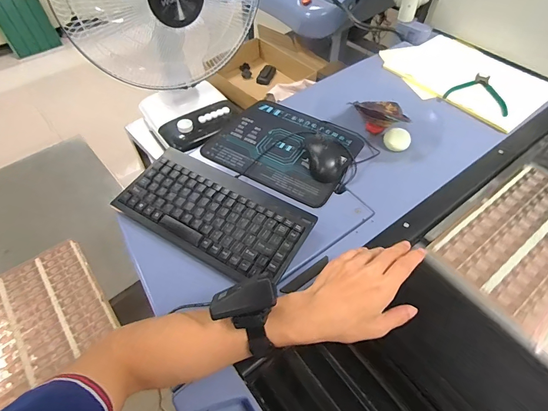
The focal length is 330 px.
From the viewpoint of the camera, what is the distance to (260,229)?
485mm

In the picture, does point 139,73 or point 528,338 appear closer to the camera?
point 528,338

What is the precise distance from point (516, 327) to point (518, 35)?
26.75 inches

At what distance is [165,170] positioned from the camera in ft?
1.801

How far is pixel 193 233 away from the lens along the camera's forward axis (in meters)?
0.483

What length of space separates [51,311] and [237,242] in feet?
1.698

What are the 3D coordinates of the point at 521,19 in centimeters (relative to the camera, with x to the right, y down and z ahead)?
(54.7, -41.1, 74.4)

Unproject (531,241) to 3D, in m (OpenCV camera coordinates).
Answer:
(0.390, 0.054, 0.509)

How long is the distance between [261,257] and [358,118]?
15.88 inches

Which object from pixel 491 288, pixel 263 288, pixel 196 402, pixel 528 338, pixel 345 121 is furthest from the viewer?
pixel 345 121

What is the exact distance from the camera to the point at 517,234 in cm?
51.5

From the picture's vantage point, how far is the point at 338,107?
0.704 meters

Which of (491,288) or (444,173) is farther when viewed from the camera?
(444,173)

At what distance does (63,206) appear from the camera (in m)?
0.925

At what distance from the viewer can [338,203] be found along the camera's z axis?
1.793 feet

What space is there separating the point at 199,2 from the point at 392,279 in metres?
0.734

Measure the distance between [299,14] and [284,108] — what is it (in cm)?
91.3

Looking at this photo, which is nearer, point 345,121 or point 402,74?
point 345,121

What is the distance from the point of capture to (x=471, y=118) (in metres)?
0.684

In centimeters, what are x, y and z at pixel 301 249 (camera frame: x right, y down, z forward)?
(4.0, 6.5, 48.8)

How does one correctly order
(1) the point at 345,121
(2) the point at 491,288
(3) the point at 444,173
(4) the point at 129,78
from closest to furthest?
(2) the point at 491,288, (3) the point at 444,173, (1) the point at 345,121, (4) the point at 129,78

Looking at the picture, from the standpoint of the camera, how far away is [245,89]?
3.833 feet

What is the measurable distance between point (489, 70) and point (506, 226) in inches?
17.47
